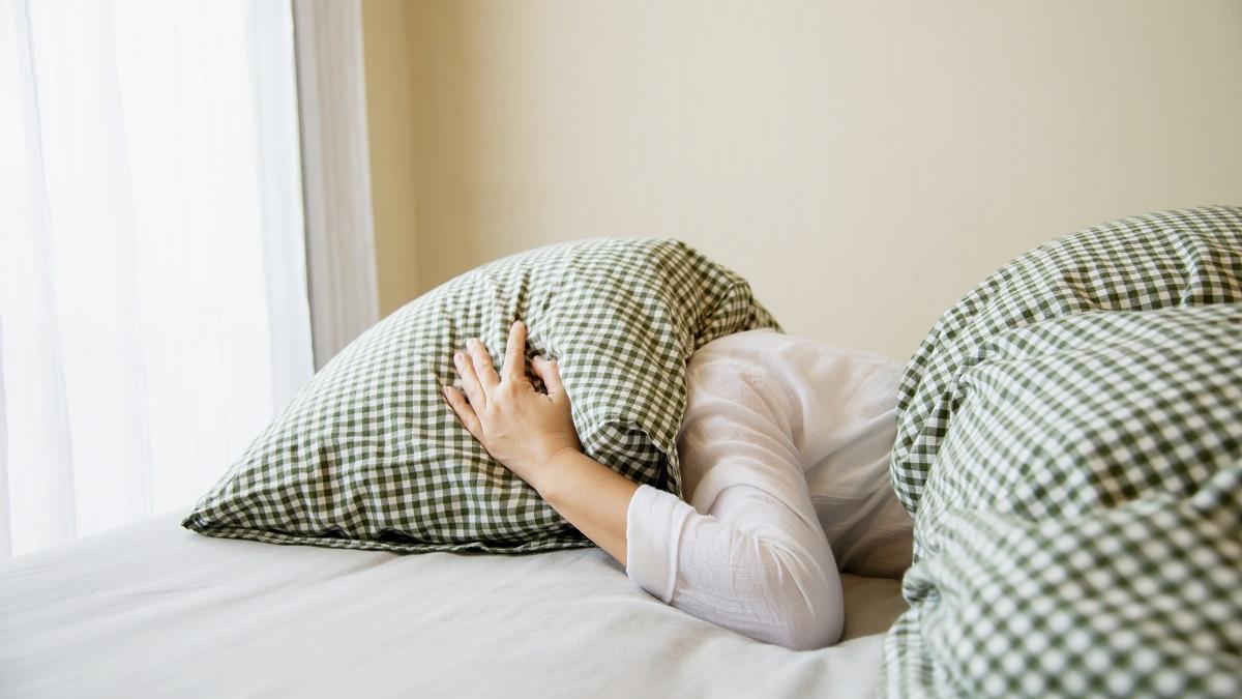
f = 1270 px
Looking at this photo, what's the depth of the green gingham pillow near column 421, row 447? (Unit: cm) 122 cm from the camera.
